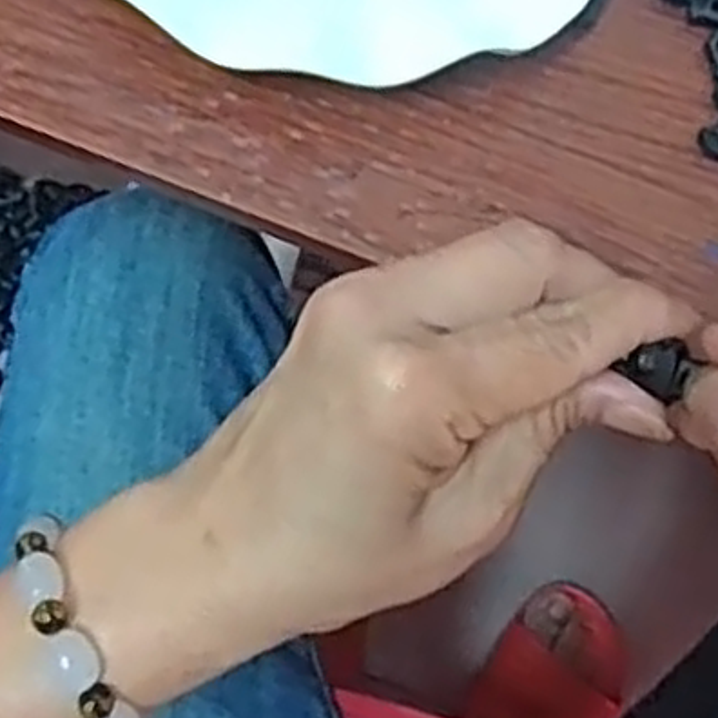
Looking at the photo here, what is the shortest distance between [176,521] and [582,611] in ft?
1.908

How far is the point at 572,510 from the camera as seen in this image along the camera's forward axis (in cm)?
84.9

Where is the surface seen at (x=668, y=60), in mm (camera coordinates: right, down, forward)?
(94, -91, 352)

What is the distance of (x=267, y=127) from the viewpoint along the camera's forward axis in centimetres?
34.7

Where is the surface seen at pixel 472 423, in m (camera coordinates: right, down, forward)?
(0.024, 0.013, 0.249)

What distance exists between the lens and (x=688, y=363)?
27.4 cm

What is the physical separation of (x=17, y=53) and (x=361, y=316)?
0.162 meters

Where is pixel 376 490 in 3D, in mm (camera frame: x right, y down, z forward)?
(4, 27, 252)

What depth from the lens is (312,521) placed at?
0.261 m

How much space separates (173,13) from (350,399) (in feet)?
0.486

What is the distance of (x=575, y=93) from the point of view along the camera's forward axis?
0.353m

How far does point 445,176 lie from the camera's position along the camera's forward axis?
34.6 centimetres

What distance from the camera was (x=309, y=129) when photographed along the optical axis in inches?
13.68

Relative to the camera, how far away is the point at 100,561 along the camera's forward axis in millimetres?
286

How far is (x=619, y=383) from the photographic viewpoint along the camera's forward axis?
0.276 metres

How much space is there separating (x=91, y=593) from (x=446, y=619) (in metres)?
0.615
